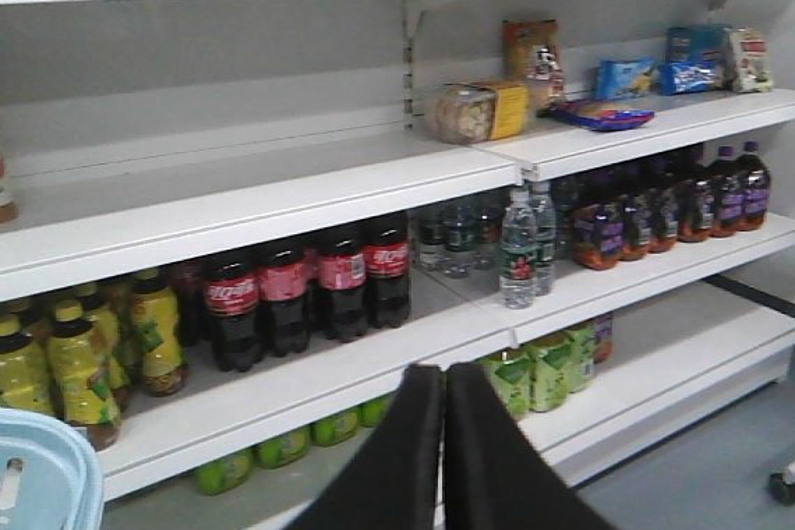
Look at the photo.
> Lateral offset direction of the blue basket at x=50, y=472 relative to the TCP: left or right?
left
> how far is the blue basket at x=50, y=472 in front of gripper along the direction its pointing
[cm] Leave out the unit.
20.9
